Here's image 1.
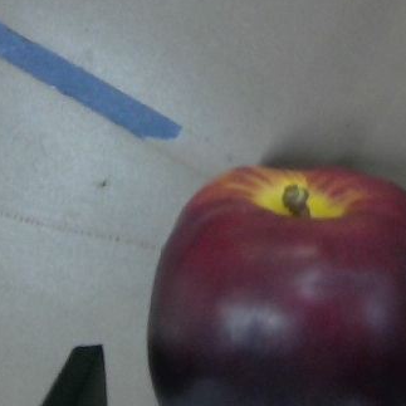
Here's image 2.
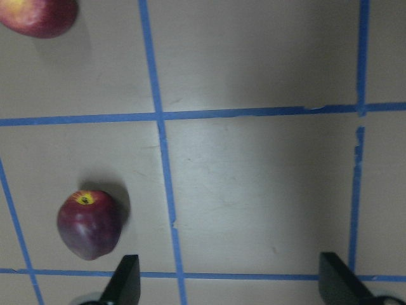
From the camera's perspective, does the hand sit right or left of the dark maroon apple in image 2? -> Right
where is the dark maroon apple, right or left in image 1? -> Right
